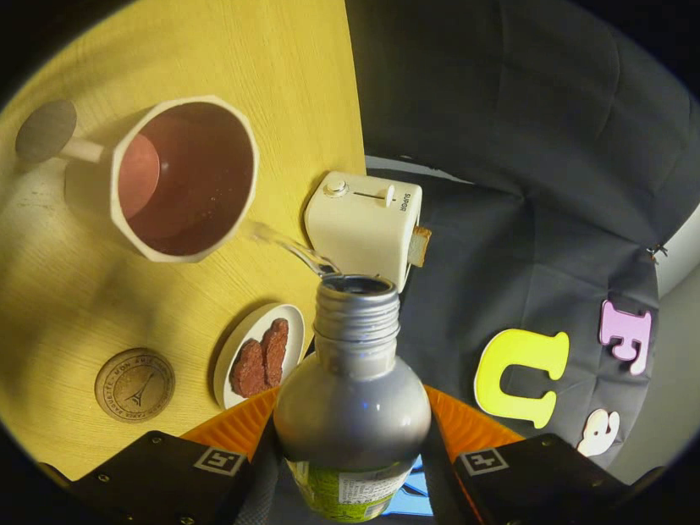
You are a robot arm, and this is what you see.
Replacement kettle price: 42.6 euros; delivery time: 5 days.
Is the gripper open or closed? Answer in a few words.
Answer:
Partly open, around a bottle.
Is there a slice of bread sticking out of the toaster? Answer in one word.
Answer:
Yes
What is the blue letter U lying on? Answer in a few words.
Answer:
The U is yellow; it's on black cloth.
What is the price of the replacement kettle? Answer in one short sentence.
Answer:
The replacement kettle costs 42.6 euros.
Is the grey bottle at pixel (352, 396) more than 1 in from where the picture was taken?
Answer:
Yes
